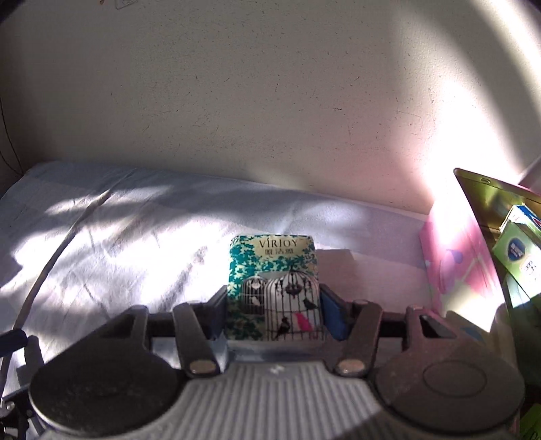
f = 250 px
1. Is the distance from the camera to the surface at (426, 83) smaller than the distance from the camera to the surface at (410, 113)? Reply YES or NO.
YES
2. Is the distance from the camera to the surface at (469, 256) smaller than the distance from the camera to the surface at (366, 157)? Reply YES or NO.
YES
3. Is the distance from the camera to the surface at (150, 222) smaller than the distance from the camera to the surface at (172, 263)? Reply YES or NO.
NO
